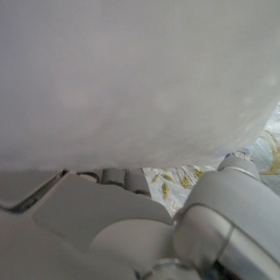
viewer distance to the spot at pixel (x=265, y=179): 438 millimetres.
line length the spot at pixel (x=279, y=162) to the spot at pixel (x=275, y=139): 61 millimetres.
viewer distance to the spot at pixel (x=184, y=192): 491 millimetres.
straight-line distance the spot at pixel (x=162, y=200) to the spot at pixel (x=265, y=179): 259 millimetres.
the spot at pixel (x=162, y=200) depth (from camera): 503 millimetres.
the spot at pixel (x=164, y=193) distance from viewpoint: 510 millimetres.
